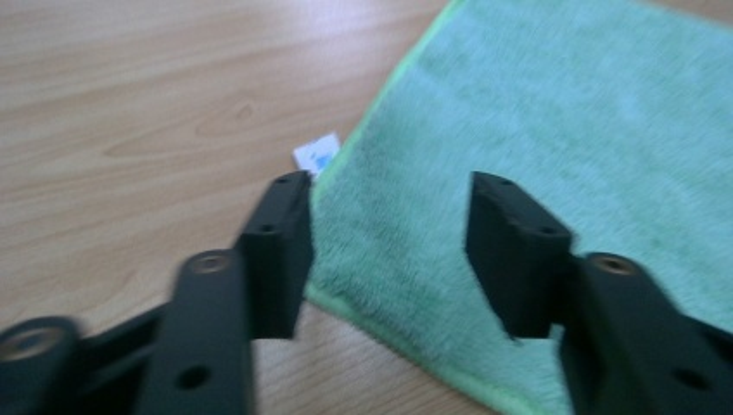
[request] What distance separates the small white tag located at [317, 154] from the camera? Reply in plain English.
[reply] 16.7 cm.
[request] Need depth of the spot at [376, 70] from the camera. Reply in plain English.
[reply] I'd say 19.4 cm.
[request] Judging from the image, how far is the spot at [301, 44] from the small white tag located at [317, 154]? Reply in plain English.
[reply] Around 7.4 cm.
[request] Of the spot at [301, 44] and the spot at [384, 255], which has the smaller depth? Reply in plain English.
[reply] Pretty sure it's the spot at [384, 255].
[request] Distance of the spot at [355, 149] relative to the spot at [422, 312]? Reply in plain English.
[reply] Straight line: 7.6 cm.
